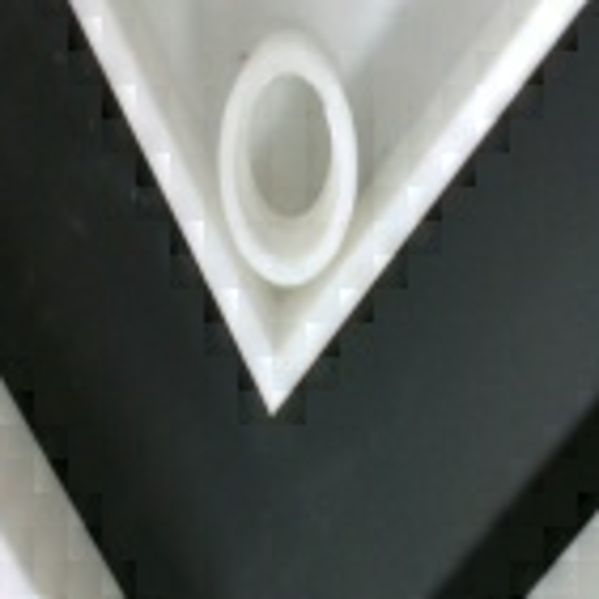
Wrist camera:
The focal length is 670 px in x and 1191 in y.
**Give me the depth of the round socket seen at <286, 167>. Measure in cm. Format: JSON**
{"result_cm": 18}

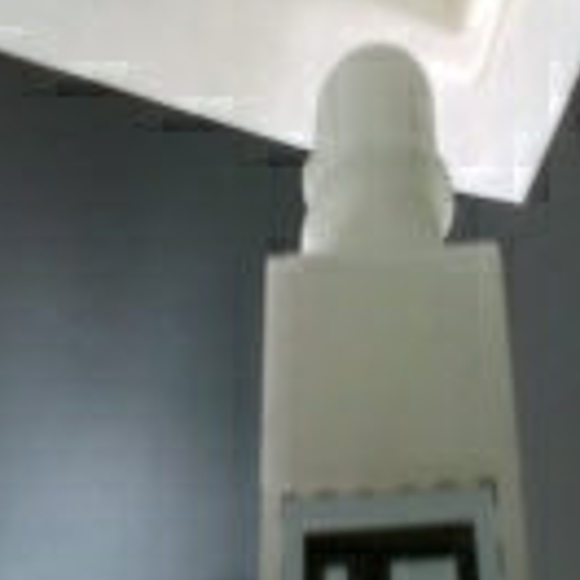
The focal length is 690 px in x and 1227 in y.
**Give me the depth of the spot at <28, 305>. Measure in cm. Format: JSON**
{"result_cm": 23}

